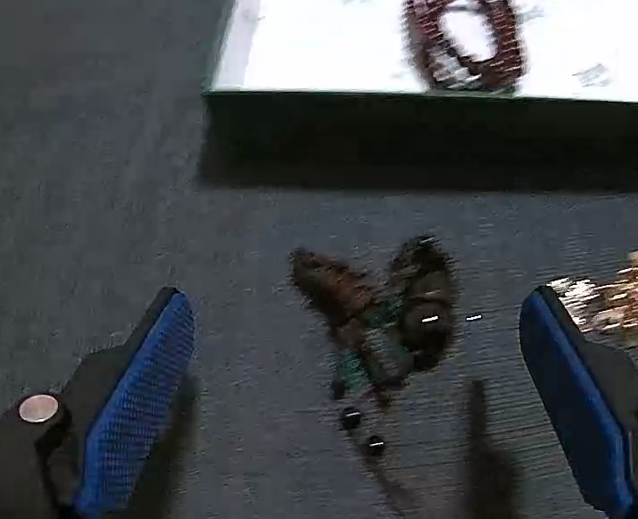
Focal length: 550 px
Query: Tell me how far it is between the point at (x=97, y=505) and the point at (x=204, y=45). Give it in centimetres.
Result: 19.0 cm
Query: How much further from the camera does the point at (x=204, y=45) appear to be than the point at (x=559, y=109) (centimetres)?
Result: 6.7 cm
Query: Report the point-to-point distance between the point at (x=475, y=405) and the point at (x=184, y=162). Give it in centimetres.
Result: 12.2 cm
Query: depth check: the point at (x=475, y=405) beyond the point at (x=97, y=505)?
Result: yes
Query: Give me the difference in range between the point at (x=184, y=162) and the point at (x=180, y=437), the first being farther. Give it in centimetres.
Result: 4.1 cm
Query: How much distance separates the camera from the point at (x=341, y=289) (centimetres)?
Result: 15.6 cm
